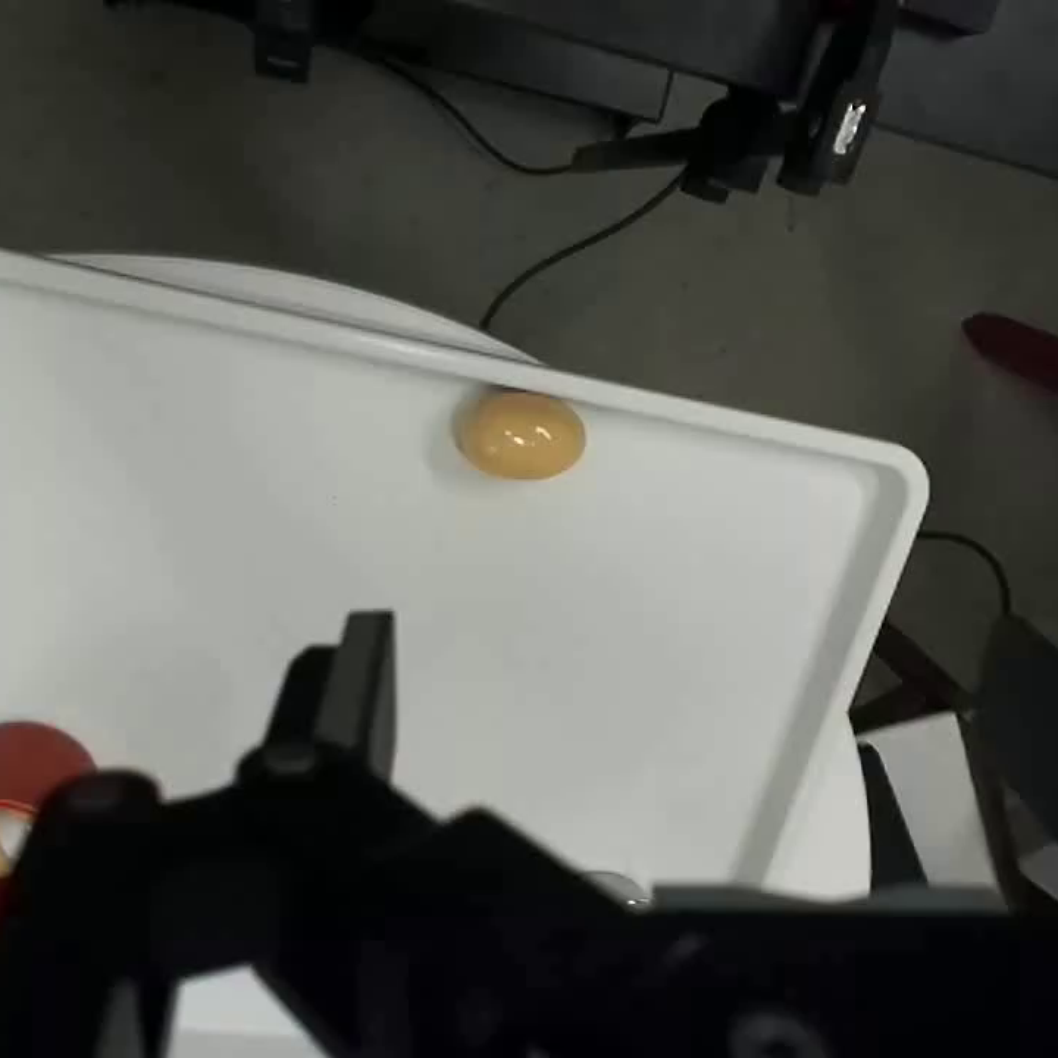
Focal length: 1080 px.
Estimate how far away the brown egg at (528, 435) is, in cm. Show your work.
Physical size ≈ 6.6 cm
Endpoints: (457, 429), (584, 441)
Apparent size = √((584 − 457)² + (441 − 429)²) = 128 px
Distance from the camera = focal length × physical size / apparent size = 1080 × 6.6 / 128 = 55.7 cm
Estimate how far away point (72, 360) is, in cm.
52.8
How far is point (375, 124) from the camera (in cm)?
129.0
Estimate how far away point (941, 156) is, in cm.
140.0
